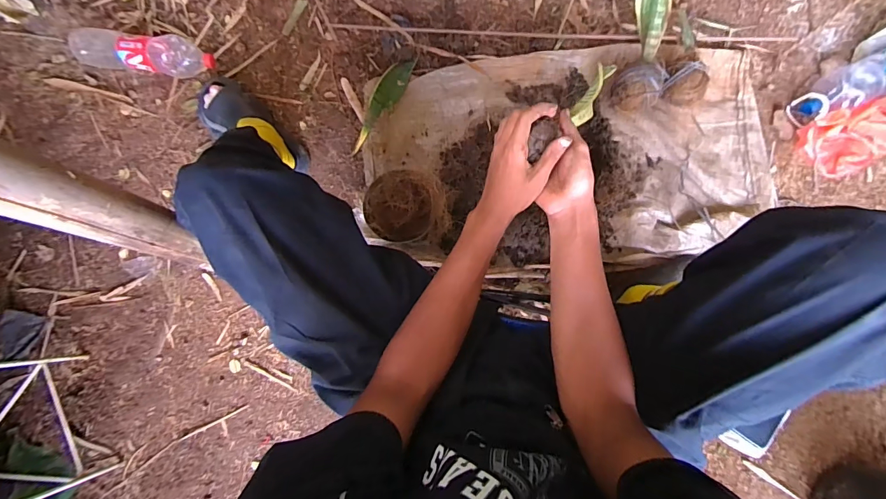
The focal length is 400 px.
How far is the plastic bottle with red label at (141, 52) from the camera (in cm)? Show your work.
Opposite edges: (68, 48), (214, 60)
Physical size ≈ 35.0 cm
Size in the image = √((214 - 68)² + (60 - 48)²) = 146 px
Distance = focal length · physical size / size in the image = 400 · 35.0 / 146 = 95.9 cm
